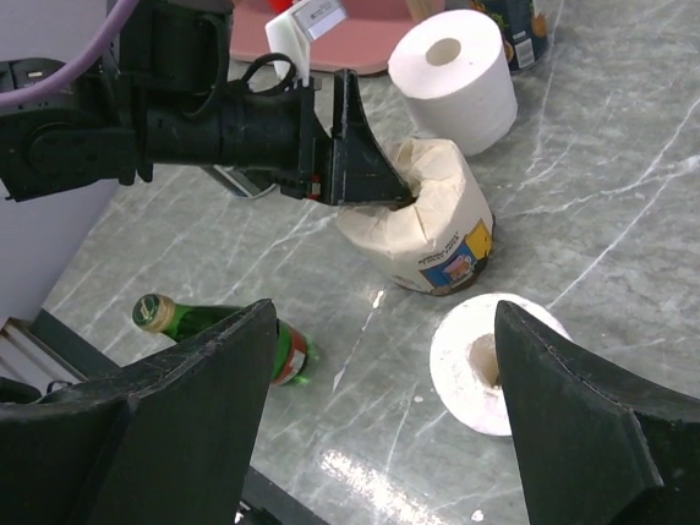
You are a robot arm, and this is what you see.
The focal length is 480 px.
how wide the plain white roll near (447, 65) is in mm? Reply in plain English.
103 millimetres wide.

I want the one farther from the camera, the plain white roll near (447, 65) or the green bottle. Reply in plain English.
The plain white roll is further away.

